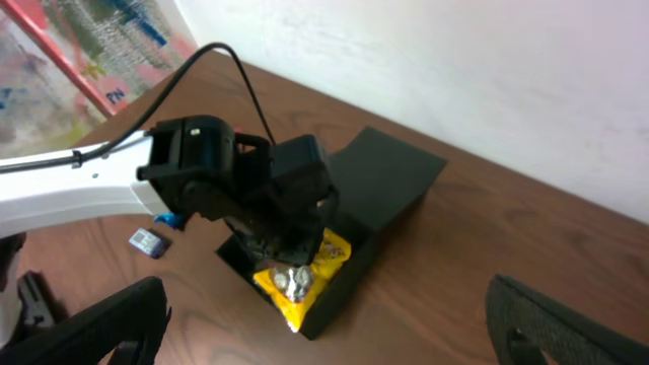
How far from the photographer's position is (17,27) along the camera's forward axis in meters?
0.964

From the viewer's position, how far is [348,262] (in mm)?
493

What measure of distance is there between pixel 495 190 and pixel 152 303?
0.629 meters

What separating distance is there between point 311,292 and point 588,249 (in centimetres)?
43.5

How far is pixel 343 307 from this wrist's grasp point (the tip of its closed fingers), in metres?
0.469

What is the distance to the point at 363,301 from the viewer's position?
0.530 metres

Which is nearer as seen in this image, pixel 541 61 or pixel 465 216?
pixel 541 61

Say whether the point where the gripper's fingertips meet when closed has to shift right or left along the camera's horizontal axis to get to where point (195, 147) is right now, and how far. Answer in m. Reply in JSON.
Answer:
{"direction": "left", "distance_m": 0.099}

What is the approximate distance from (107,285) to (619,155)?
0.916 meters

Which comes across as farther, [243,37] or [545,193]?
[243,37]

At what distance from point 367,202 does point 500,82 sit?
0.293 meters

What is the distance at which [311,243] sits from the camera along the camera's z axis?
0.381 meters

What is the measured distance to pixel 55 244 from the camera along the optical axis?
738 millimetres

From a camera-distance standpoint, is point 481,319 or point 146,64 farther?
point 146,64

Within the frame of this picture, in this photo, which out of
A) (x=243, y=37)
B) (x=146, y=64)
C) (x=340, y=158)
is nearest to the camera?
(x=340, y=158)

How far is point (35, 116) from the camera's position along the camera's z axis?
3.558ft

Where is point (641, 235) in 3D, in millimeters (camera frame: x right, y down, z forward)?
(494, 85, 504)

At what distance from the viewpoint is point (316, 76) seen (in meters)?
0.855

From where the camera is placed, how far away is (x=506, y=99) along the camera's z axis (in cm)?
54.8

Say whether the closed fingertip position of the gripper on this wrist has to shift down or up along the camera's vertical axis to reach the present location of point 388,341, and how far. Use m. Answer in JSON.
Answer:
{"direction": "down", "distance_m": 0.204}

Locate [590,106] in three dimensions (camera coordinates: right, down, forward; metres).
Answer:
(0.388, -0.106, 0.469)

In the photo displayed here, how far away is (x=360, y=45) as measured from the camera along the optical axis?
0.689m

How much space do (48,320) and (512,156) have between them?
90.4cm

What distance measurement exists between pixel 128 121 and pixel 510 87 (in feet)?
3.247

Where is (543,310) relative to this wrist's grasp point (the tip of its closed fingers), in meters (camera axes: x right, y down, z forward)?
(0.049, -0.006, -0.023)

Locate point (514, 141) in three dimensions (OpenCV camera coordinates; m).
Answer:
(0.348, -0.071, 0.588)

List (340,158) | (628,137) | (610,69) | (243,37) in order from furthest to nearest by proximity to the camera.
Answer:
(243,37), (340,158), (628,137), (610,69)
